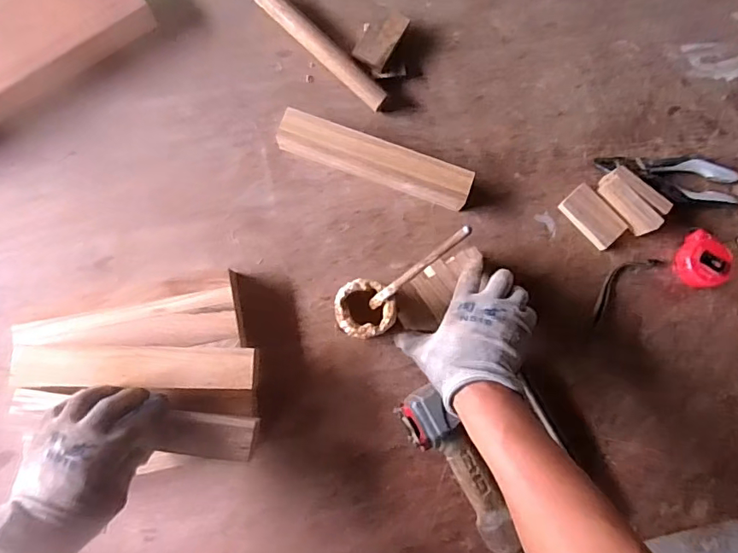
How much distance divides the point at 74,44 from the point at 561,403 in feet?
2.502

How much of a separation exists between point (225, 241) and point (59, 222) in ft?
0.695

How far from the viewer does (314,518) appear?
1.901 ft

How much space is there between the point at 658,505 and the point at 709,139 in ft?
1.603

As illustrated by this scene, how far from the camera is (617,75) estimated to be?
0.675m

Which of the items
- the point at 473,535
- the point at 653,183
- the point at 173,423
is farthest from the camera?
the point at 653,183

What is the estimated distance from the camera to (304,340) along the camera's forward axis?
1.994 feet

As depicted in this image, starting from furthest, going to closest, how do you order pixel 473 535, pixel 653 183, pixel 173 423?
pixel 653 183, pixel 473 535, pixel 173 423

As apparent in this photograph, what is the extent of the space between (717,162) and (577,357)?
33.6cm

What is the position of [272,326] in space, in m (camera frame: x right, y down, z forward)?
(-0.122, 0.062, 0.608)

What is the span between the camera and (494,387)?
1.529 ft

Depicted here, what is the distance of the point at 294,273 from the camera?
2.032ft

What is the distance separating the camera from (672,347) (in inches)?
25.13

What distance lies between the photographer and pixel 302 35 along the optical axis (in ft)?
2.072

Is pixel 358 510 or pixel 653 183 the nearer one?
pixel 358 510

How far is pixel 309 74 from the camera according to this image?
2.145 feet

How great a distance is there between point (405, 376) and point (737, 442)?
0.420 metres

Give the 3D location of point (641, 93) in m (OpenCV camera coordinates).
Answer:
(0.381, -0.257, 0.679)

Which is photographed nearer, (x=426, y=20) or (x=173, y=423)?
(x=173, y=423)

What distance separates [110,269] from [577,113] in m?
0.649

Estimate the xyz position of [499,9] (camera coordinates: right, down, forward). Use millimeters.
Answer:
(181, -372, 670)

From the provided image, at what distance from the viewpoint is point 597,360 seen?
0.629m

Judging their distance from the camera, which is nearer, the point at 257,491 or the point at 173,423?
the point at 173,423
